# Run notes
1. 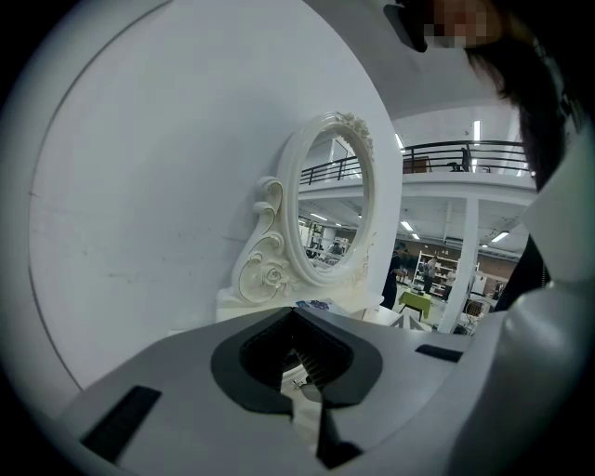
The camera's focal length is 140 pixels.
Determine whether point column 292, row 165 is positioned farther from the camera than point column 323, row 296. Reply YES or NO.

NO

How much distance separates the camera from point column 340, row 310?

about 0.408 meters

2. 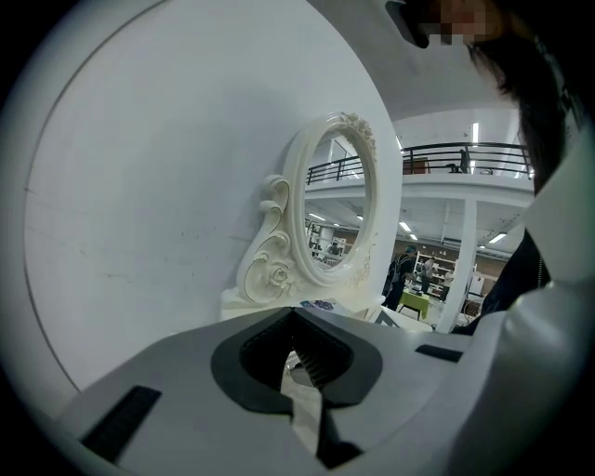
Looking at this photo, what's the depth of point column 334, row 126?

about 0.385 meters

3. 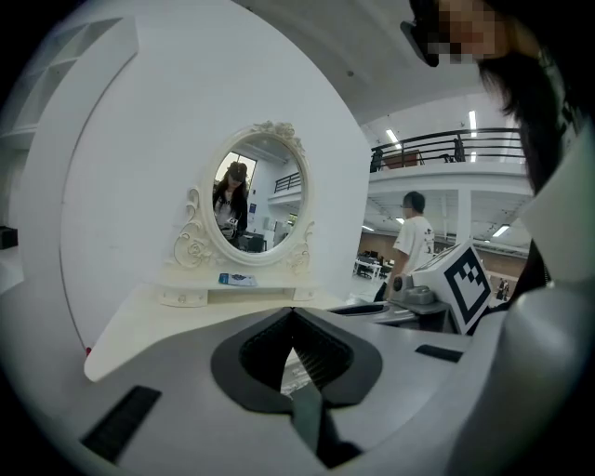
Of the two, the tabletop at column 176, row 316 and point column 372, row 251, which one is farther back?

point column 372, row 251

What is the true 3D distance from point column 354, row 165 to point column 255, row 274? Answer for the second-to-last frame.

about 0.594 meters

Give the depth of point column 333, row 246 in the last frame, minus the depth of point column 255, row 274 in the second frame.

0.619 meters

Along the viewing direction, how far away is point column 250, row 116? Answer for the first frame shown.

about 0.303 meters

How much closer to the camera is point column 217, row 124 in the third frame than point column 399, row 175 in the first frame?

0.503 meters

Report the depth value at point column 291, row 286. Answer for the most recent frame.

about 0.599 meters

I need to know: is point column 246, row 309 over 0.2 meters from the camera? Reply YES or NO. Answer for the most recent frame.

YES

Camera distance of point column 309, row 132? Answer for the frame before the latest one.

about 0.331 meters

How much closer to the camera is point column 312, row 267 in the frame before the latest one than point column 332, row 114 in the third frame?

0.380 meters

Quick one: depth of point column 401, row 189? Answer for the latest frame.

about 2.289 meters

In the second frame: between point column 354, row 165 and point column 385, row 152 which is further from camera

point column 385, row 152

